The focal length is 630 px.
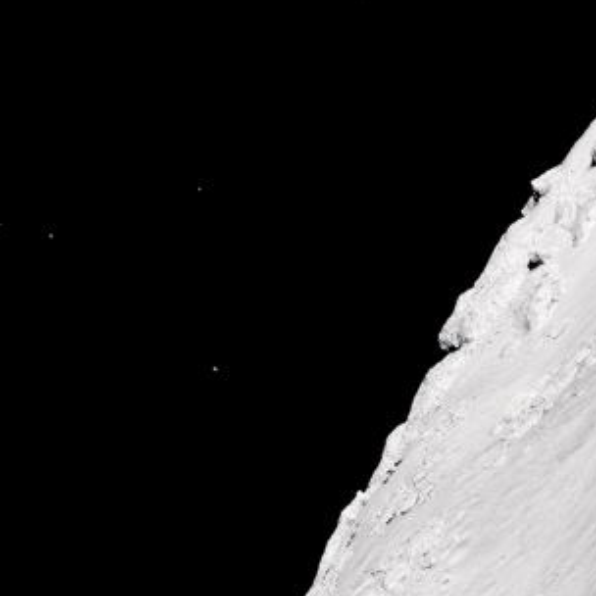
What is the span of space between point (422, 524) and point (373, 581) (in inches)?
164

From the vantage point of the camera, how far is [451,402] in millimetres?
57231

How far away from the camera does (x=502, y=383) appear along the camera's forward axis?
48.9 m

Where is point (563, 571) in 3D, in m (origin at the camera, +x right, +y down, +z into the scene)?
(8.82, 9.03, 19.09)

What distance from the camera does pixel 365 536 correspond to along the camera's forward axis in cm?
4312

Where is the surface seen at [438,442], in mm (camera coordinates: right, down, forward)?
(11463, 11618, 48378)

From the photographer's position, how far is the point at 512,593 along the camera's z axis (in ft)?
68.9

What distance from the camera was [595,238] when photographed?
2440 inches

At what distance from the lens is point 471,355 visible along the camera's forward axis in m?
69.1

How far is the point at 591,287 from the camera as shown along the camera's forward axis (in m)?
52.0

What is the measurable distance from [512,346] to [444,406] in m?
8.84

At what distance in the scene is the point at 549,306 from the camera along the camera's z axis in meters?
55.6

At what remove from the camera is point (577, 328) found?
4517 cm

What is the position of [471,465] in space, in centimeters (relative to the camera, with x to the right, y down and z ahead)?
(1057, 1011, 3591)

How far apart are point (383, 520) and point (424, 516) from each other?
585cm
